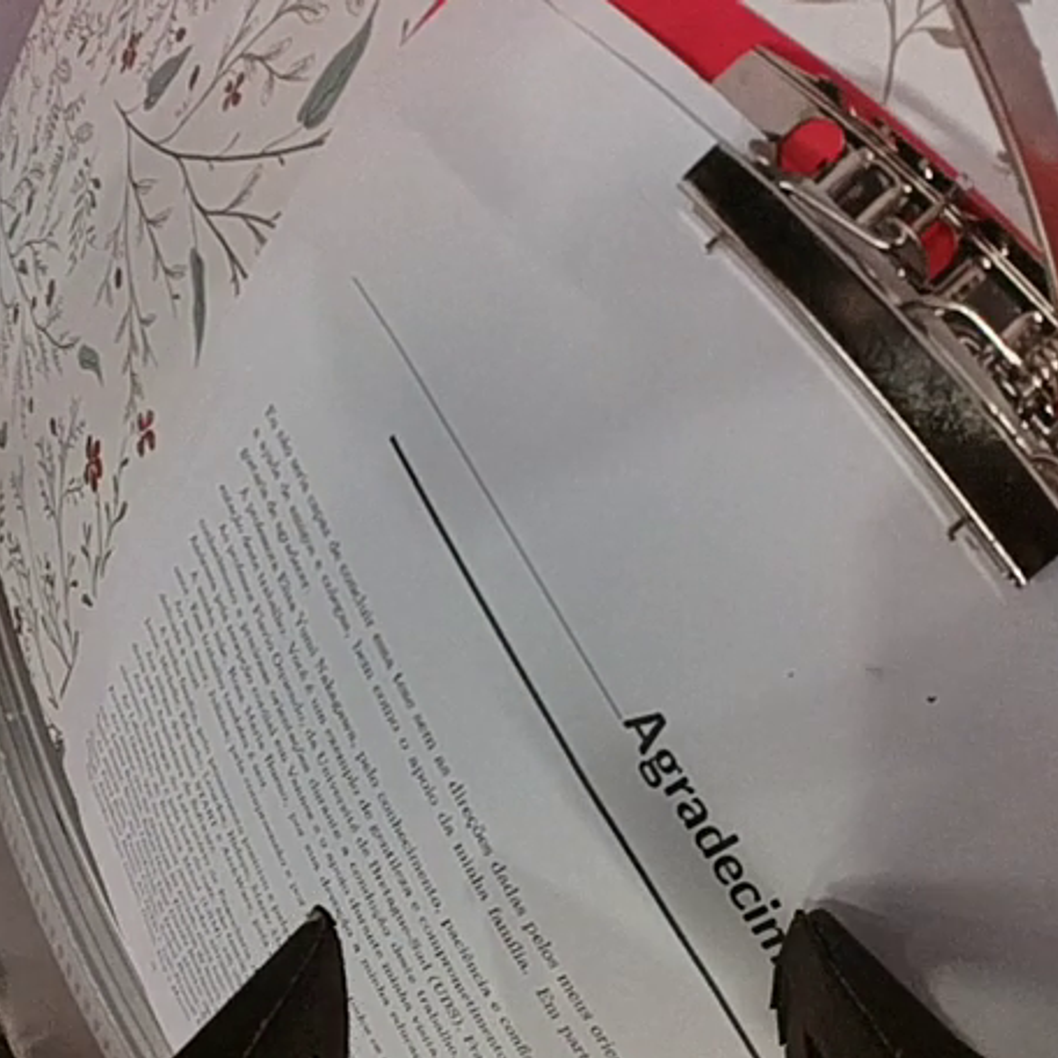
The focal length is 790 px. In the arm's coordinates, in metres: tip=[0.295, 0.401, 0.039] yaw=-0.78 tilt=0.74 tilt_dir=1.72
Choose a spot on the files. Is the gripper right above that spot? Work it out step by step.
Files: at (506, 583)
Spot straight below the gripper: (655, 892)
Offset right in the picture ≈ -0.027 m
Offset up in the picture ≈ 0.047 m
Picture right, in the arm's axes = (cos(yaw), sin(yaw)) = (cos(-0.78), sin(-0.78)) = (0.711, -0.703)
Picture up, in the arm's axes = (-sin(yaw), cos(yaw)) = (0.703, 0.711)
Move = offset right · picture right + offset up · picture up = -0.027 · (0.711, -0.703) + 0.047 · (0.703, 0.711) = (0.014, 0.052) m
New position = tip + move = (0.295, 0.401) + (0.014, 0.052) = (0.309, 0.453) m
Distance to move = √(0.014² + 0.052²) = 0.054 m
Lined up (within 0.02 m)? 0.054 ≥ 0.02, so no
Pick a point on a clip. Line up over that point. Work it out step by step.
Clip: at (945, 349)
Spot straight below the gripper: (655, 892)
Offset right in the picture ≈ 0.042 m
Offset up in the picture ≈ 0.075 m
Picture right, in the arm's axes = (cos(yaw), sin(yaw)) = (cos(-0.78), sin(-0.78)) = (0.711, -0.703)
Picture up, in the arm's axes = (-sin(yaw), cos(yaw)) = (0.703, 0.711)
Move = offset right · picture right + offset up · picture up = 0.042 · (0.711, -0.703) + 0.075 · (0.703, 0.711) = (0.083, 0.024) m
New position = tip + move = (0.295, 0.401) + (0.083, 0.024) = (0.378, 0.425) m
Distance to move = √(0.083² + 0.024²) = 0.086 m
Lined up already (within 0.02 m)? 0.086 ≥ 0.02, so no
